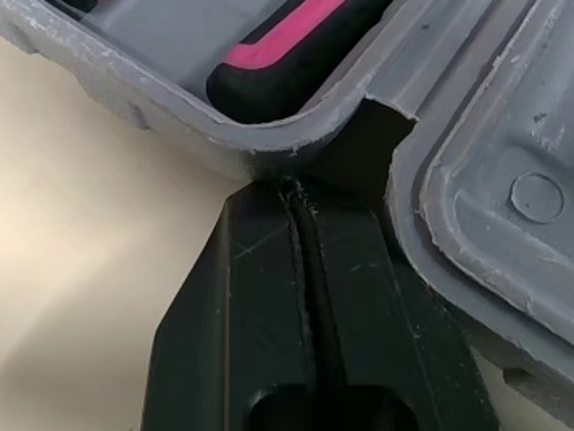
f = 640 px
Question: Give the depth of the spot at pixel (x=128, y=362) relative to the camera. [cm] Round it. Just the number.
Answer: 9

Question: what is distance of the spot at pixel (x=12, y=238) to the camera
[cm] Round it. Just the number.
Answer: 10

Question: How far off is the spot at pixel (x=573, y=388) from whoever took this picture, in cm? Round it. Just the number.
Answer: 8

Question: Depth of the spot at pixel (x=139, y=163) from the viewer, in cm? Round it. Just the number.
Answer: 10

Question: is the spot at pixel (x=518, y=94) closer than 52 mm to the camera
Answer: No

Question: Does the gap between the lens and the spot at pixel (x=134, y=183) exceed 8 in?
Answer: No

